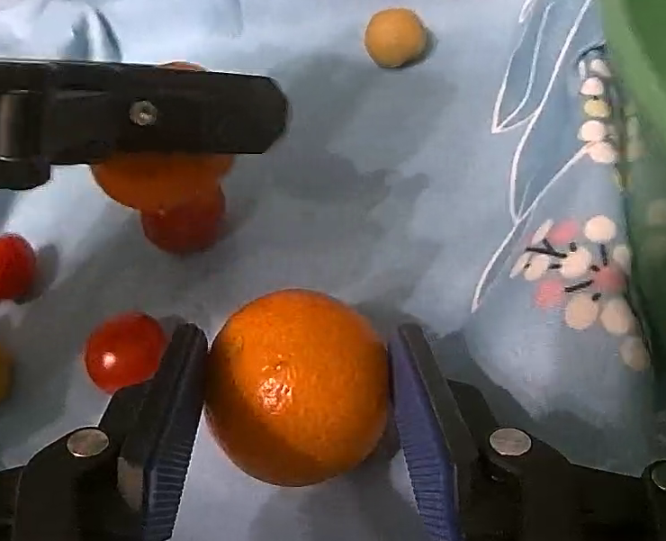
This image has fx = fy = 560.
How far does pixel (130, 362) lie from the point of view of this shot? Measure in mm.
169 millimetres
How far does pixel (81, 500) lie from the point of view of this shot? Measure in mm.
69 millimetres
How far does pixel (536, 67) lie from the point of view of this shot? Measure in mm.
187 millimetres
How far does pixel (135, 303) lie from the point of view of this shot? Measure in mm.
204 millimetres
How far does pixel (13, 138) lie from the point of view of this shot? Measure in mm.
80 millimetres
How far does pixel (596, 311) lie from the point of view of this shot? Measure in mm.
118 millimetres
